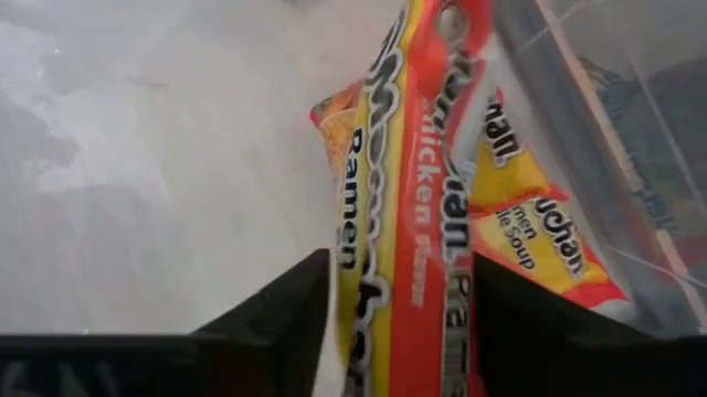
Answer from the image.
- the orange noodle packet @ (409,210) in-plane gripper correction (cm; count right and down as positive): +0.1, -2.8
